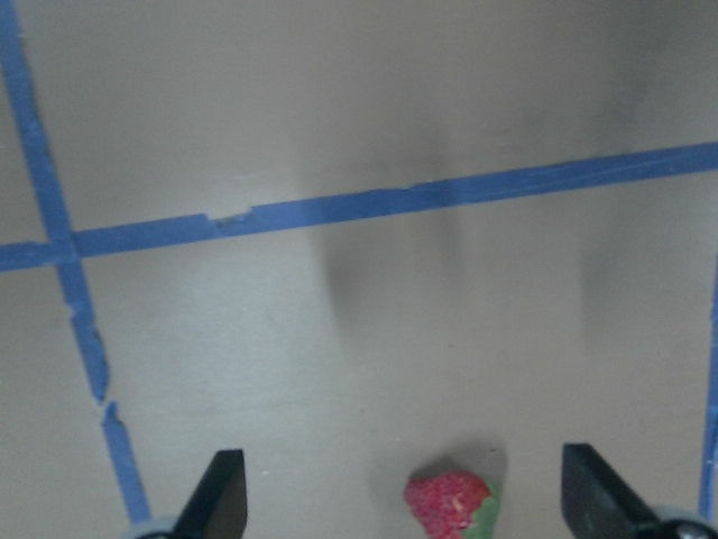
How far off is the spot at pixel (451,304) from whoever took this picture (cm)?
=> 19.5 cm
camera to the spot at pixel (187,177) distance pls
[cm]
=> 18.2 cm
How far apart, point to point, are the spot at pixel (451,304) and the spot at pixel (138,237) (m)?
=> 0.117 m
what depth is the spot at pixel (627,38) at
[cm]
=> 17.1 cm
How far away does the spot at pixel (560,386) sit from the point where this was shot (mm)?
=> 205 mm
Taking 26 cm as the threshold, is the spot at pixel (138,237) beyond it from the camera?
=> no
